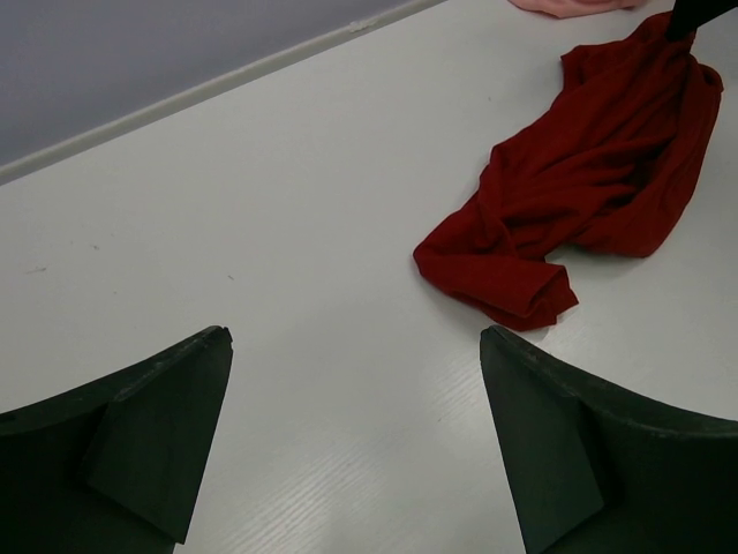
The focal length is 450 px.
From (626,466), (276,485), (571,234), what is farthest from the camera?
(571,234)

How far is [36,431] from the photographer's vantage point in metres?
0.07

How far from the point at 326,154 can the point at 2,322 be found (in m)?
0.35

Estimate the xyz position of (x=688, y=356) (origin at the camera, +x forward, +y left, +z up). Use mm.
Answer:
(376, -267, -61)

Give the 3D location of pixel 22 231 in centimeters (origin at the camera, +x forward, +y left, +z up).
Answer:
(45.4, 35.6, 5.3)

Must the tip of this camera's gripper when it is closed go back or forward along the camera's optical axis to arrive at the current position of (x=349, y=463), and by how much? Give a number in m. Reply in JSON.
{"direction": "forward", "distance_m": 0.192}

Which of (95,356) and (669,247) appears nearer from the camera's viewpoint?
(95,356)

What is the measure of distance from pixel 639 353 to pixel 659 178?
162 mm

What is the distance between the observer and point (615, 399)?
0.08 meters

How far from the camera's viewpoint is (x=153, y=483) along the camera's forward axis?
0.10 m

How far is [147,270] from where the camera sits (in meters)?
0.43

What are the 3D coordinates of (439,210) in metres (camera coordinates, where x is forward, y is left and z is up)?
(0.457, -0.068, 0.074)

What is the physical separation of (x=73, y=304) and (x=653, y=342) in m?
0.52

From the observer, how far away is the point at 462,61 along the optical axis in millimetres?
571

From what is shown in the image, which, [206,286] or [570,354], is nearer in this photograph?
[570,354]

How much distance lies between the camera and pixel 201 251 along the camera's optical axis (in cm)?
43.9

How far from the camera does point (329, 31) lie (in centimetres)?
61.1

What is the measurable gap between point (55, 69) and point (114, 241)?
0.20 meters

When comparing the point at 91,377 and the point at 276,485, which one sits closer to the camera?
the point at 276,485

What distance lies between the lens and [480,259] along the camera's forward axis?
38.8 cm

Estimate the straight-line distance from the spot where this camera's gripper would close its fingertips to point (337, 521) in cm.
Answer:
23.3

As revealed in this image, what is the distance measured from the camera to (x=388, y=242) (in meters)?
0.44

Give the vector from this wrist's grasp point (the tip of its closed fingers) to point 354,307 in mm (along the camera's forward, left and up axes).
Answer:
(257, 10, -5)

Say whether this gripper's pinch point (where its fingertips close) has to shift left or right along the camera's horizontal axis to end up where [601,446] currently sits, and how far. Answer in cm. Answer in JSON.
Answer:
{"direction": "right", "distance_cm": 4.3}

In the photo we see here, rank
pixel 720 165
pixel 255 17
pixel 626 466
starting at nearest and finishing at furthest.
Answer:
pixel 626 466 → pixel 720 165 → pixel 255 17

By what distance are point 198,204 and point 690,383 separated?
480 mm
